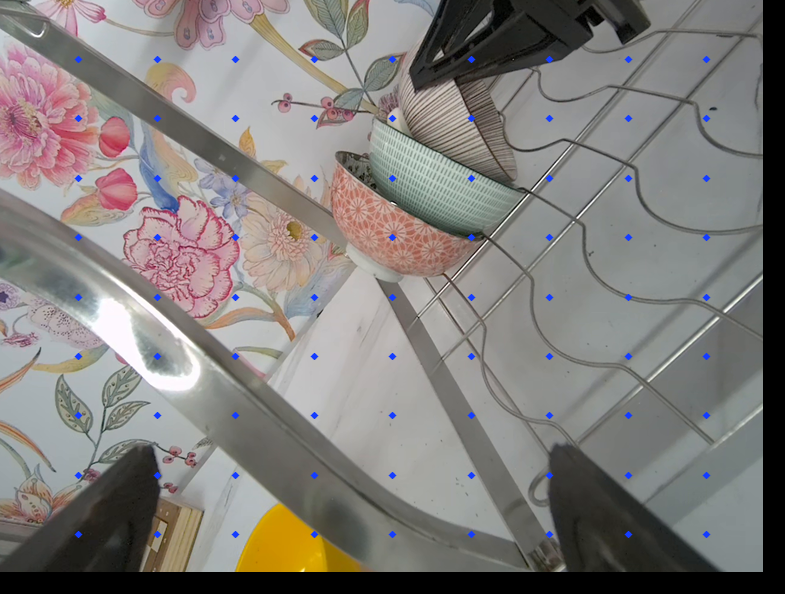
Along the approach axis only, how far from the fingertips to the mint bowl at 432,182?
164 mm
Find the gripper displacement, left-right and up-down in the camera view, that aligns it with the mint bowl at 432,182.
right: 49 mm, then up: 10 mm
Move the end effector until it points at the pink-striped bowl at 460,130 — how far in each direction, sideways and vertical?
right: 64 mm, then up: 36 mm
